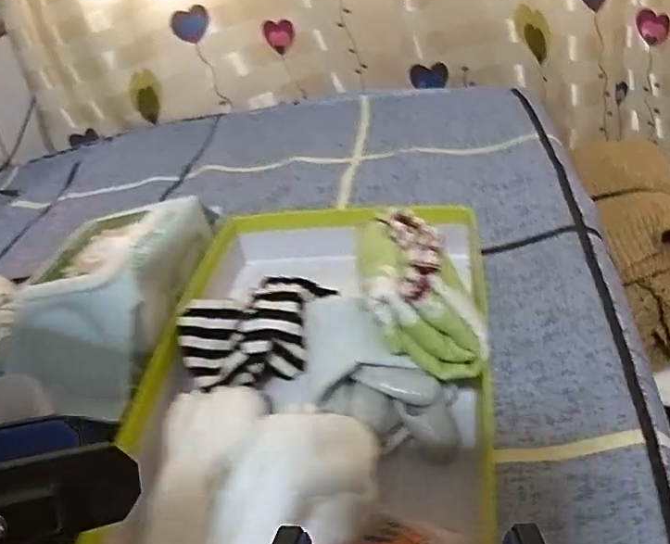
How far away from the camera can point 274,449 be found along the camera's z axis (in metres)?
0.176

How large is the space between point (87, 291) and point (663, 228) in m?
0.458

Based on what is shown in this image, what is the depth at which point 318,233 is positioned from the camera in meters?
0.361

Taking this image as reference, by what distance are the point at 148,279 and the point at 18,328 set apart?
2.96 inches

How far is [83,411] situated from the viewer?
246 millimetres

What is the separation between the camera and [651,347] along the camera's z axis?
0.476 m

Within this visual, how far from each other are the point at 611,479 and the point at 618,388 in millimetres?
49

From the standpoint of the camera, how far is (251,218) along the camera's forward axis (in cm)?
36.3

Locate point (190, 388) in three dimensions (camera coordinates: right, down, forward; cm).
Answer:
(-7.2, 5.5, 27.1)

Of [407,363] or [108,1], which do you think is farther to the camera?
[108,1]

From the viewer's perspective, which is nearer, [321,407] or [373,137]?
[321,407]

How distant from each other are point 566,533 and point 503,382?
8.6cm

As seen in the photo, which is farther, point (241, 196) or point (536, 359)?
point (241, 196)

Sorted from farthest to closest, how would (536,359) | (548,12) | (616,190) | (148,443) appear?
(548,12) → (616,190) → (536,359) → (148,443)

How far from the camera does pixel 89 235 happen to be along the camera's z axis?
1.054 feet

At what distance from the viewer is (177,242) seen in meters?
0.321

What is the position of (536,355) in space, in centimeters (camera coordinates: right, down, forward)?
(10.0, 4.0, 27.0)

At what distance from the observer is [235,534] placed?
0.549 feet

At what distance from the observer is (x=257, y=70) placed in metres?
0.675

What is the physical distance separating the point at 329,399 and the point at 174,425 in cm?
7.2

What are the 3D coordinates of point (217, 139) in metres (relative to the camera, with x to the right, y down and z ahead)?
(-0.126, -0.144, 0.593)

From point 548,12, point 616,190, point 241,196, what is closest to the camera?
point 241,196

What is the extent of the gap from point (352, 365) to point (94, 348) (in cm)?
12.6
